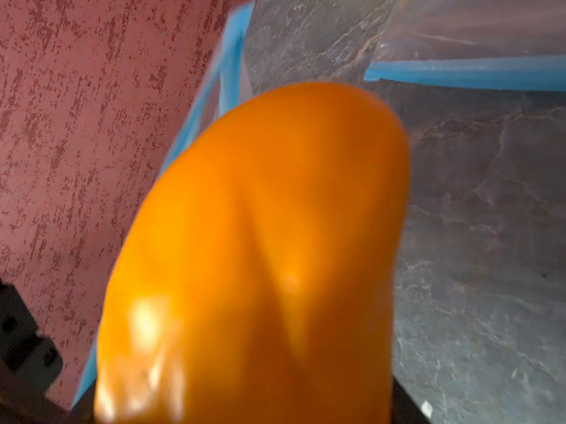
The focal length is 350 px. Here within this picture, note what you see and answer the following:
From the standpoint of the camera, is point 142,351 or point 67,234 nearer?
point 142,351

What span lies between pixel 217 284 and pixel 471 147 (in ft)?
0.708

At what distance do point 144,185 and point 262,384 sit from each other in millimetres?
604

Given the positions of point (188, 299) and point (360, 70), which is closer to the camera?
point (188, 299)

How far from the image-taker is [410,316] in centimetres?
24.3

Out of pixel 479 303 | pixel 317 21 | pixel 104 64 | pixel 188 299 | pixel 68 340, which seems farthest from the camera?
pixel 68 340

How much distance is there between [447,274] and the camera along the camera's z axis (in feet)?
0.750

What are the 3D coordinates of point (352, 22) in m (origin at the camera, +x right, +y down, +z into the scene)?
(0.068, -0.177, 0.352)

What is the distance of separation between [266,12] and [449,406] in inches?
20.21

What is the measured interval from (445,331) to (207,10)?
586 millimetres

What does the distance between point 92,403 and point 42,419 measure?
27 mm

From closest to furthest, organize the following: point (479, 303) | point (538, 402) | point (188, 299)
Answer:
point (188, 299)
point (538, 402)
point (479, 303)

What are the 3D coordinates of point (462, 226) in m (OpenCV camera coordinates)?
(0.106, 0.007, 0.227)

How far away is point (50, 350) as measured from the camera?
0.162m

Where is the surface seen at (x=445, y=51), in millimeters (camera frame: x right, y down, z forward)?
(114, -107, 259)

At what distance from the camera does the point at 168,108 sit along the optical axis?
1.963 feet

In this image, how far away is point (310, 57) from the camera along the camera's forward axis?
0.401 metres

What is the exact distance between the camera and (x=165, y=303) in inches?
2.56

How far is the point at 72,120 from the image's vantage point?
1.725 feet

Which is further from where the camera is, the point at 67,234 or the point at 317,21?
the point at 67,234

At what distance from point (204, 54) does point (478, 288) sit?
0.555m

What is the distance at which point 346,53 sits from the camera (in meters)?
0.349

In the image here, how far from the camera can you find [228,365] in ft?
0.208
